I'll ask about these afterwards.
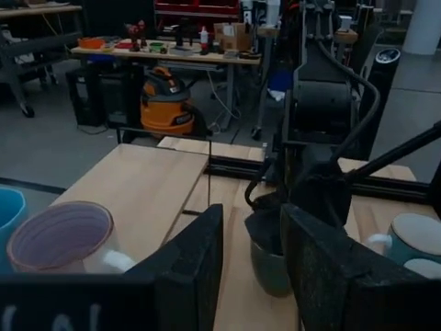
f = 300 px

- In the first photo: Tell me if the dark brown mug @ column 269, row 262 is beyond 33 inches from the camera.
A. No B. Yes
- A
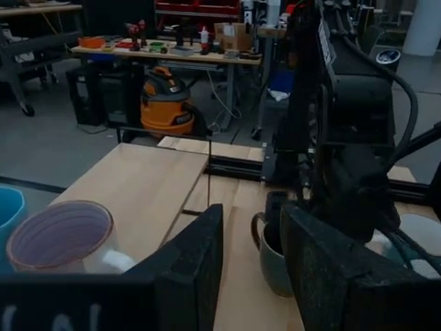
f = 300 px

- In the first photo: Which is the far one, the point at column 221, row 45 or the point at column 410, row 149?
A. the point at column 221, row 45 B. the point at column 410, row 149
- A
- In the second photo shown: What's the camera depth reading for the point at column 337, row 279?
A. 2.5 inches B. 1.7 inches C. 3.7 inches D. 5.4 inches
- A
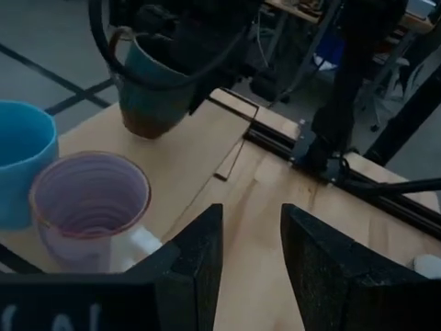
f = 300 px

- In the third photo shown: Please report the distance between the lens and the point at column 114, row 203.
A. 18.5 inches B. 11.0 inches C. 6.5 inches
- B
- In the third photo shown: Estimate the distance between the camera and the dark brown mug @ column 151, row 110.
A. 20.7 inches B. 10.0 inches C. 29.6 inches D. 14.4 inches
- D
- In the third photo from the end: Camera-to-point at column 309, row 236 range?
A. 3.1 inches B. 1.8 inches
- A
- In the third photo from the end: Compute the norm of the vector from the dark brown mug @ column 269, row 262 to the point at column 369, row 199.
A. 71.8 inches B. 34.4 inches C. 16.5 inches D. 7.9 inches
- C
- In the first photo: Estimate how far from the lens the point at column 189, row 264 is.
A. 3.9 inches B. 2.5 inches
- B
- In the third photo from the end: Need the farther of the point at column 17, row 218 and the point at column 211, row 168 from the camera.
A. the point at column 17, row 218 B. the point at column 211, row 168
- B
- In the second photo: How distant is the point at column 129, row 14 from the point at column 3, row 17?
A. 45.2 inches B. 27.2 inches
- A
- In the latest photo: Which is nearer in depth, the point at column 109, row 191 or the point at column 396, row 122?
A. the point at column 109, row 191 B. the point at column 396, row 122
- A
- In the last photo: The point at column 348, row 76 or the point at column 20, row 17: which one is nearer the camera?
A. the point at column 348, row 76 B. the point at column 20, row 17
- A
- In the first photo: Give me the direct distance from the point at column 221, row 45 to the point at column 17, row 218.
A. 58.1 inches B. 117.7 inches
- B
